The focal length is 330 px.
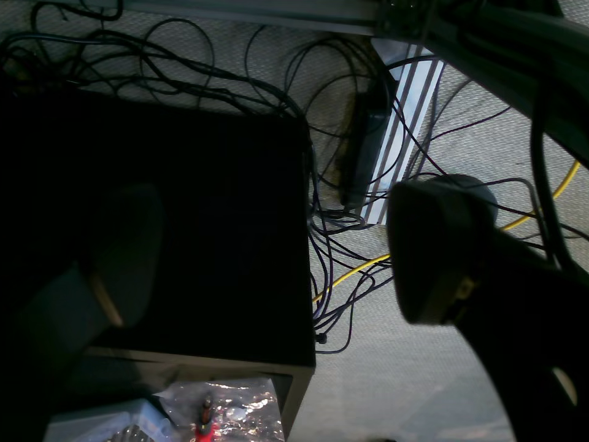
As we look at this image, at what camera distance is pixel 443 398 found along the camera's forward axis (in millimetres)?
1151

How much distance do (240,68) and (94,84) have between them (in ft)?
0.871

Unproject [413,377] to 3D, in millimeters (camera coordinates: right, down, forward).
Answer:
(388, 513, 1094)

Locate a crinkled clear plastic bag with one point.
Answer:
[229,406]

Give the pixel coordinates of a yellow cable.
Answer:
[356,270]

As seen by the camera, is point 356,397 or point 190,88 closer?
point 190,88

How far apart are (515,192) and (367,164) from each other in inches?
14.30

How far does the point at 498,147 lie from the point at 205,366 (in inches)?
27.49

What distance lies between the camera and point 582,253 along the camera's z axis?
0.816m

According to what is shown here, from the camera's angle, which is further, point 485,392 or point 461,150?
point 485,392

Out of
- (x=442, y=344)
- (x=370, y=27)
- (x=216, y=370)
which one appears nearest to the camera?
(x=216, y=370)

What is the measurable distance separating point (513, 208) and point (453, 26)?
54.5 cm

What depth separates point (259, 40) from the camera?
0.558 m

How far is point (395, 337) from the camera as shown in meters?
0.982

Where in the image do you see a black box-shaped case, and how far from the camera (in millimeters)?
(229, 247), 351 millimeters

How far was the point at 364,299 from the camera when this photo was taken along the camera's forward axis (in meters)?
0.892

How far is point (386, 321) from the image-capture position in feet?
3.097

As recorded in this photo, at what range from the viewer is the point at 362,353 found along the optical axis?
3.376ft

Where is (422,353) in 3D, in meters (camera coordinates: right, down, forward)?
(0.389, 0.405, 1.022)

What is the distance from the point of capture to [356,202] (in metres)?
0.690
